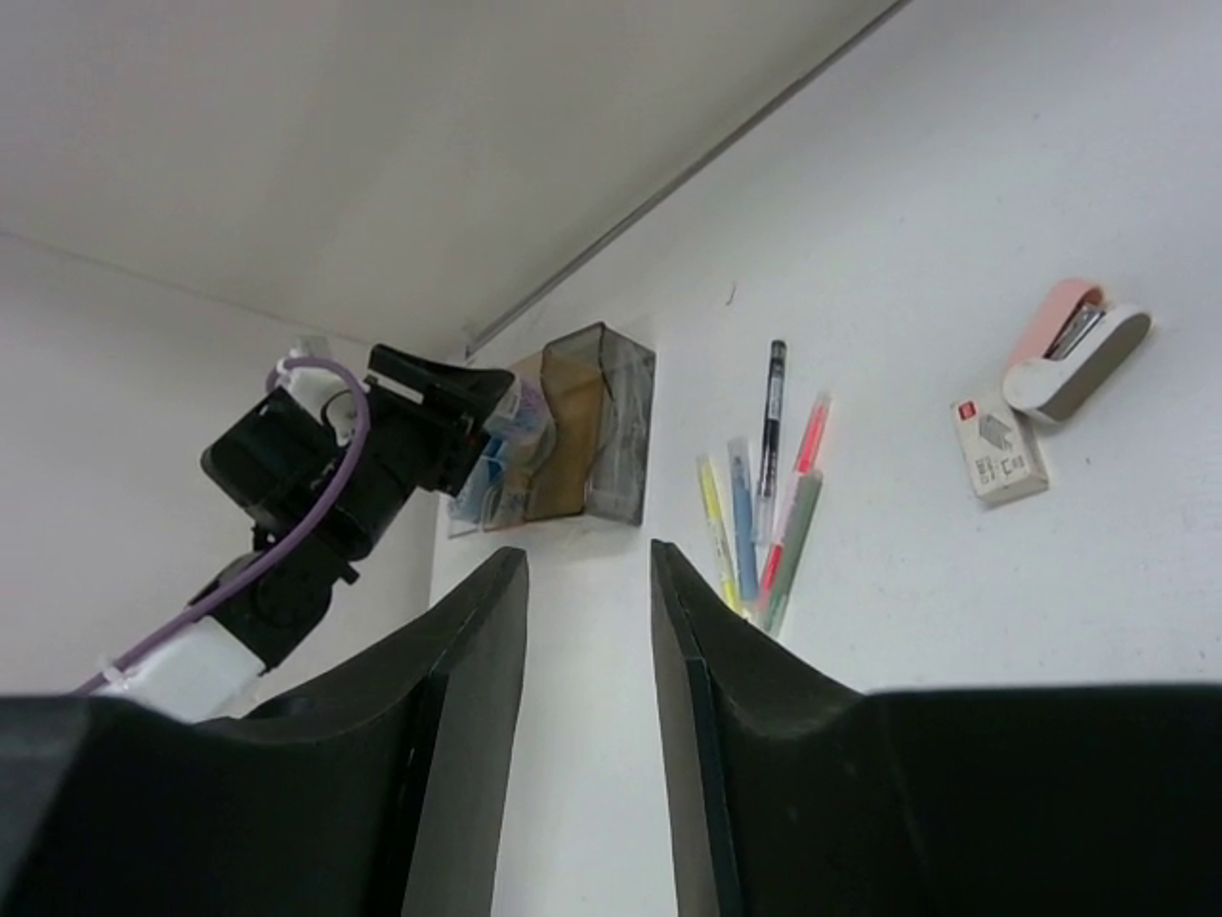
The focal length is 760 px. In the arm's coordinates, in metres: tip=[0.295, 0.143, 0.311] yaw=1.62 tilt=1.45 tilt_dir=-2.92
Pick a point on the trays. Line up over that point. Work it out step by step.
Trays: pixel (594, 449)
Spot straight below the gripper: (1172, 708)
Offset right in the picture ~ -0.311 m
Offset up in the picture ~ 0.237 m
Picture right, in the arm's axes = (cos(yaw), sin(yaw)) = (cos(1.62), sin(1.62)) = (-0.049, 0.999)
Picture up, in the arm's axes = (-sin(yaw), cos(yaw)) = (-0.999, -0.049)
Move = offset right * picture right + offset up * picture up = -0.311 * (-0.049, 0.999) + 0.237 * (-0.999, -0.049) = (-0.222, -0.322) m
New position = tip + move = (0.295, 0.143) + (-0.222, -0.322) = (0.073, -0.179) m
Length of the move = sqrt((-0.222)**2 + (-0.322)**2) = 0.391 m
Lined up before moving (within 0.02 m)? 0.391 >= 0.02, so no
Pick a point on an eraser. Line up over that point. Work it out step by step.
Eraser: pixel (997, 449)
Spot straight below the gripper: (1172, 708)
Offset right in the picture ~ -0.030 m
Offset up in the picture ~ 0.126 m
Picture right, in the arm's axes = (cos(yaw), sin(yaw)) = (cos(1.62), sin(1.62)) = (-0.049, 0.999)
Picture up, in the arm's axes = (-sin(yaw), cos(yaw)) = (-0.999, -0.049)
Move = offset right * picture right + offset up * picture up = -0.030 * (-0.049, 0.999) + 0.126 * (-0.999, -0.049) = (-0.124, -0.036) m
New position = tip + move = (0.295, 0.143) + (-0.124, -0.036) = (0.171, 0.107) m
Length of the move = sqrt((-0.124)**2 + (-0.036)**2) = 0.129 m
Lined up before moving (within 0.02 m)? 0.129 >= 0.02, so no
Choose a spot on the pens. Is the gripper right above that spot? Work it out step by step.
Pens: pixel (764, 505)
Spot straight below the gripper: (1172, 708)
Offset right in the picture ~ -0.189 m
Offset up in the picture ~ 0.158 m
Picture right, in the arm's axes = (cos(yaw), sin(yaw)) = (cos(1.62), sin(1.62)) = (-0.049, 0.999)
Picture up, in the arm's axes = (-sin(yaw), cos(yaw)) = (-0.999, -0.049)
Move = offset right * picture right + offset up * picture up = -0.189 * (-0.049, 0.999) + 0.158 * (-0.999, -0.049) = (-0.149, -0.197) m
New position = tip + move = (0.295, 0.143) + (-0.149, -0.197) = (0.146, -0.054) m
Length of the move = sqrt((-0.149)**2 + (-0.197)**2) = 0.247 m
Lined up (within 0.02 m)? 0.247 >= 0.02, so no
